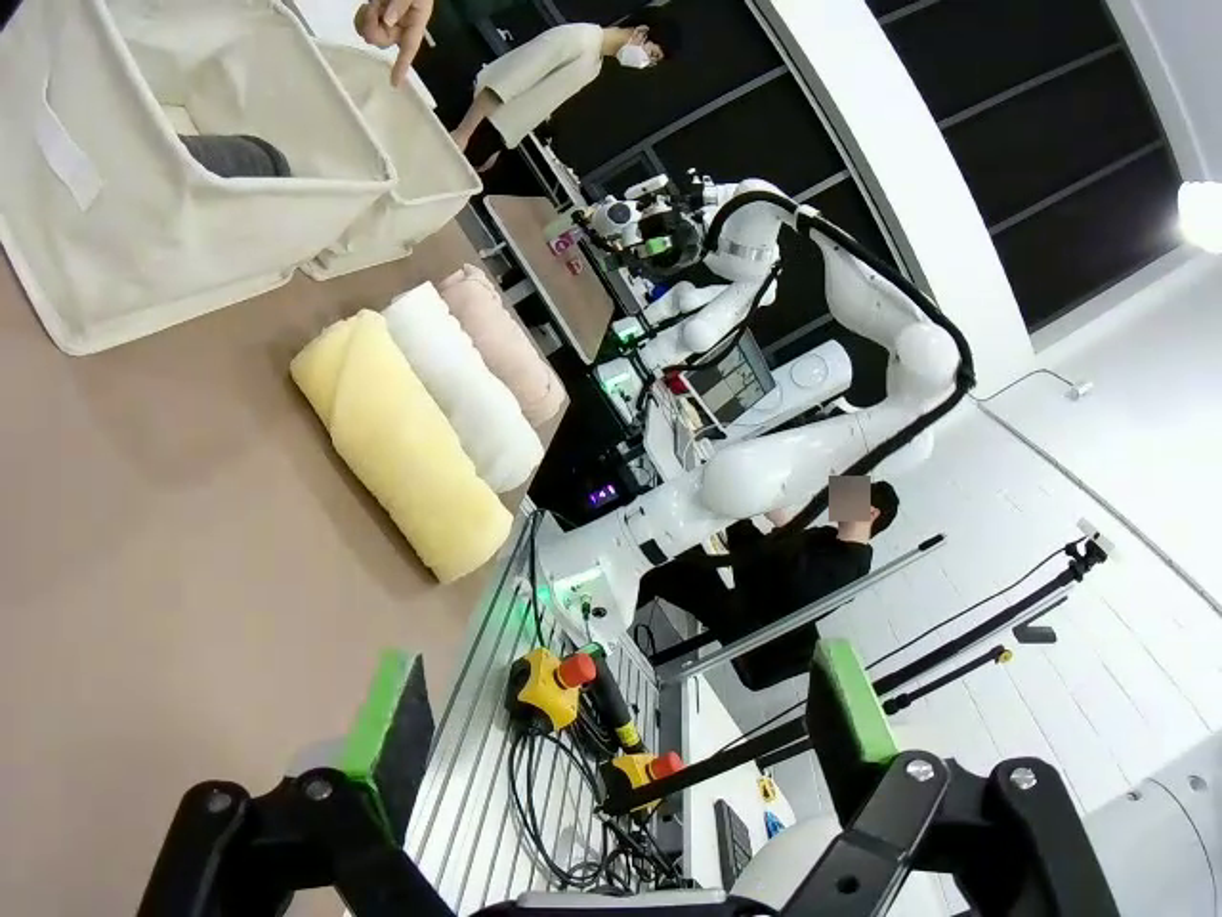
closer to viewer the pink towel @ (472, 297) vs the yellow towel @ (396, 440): yellow towel
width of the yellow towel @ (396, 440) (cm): 8.0
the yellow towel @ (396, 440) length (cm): 21.2
